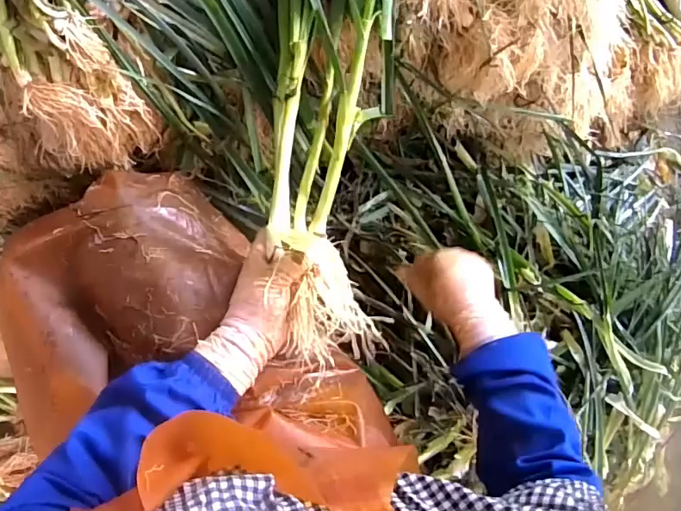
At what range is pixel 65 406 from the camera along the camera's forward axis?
491 mm

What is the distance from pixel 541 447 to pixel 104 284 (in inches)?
17.98

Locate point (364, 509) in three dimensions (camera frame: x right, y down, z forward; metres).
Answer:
(0.023, 0.159, 0.308)

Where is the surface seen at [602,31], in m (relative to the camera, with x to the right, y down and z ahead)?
(0.394, -0.300, 0.642)

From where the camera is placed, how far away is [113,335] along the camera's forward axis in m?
0.527

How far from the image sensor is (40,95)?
1.416 feet

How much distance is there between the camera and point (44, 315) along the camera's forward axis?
497 millimetres

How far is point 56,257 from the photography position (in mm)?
493

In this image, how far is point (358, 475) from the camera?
1.159 ft

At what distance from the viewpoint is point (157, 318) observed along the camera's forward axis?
489mm

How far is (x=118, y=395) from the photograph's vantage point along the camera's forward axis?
1.406ft

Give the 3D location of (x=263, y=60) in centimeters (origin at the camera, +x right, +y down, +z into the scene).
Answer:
(-7.6, -20.6, 53.1)

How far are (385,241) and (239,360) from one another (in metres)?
0.373

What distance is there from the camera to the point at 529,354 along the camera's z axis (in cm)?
50.5
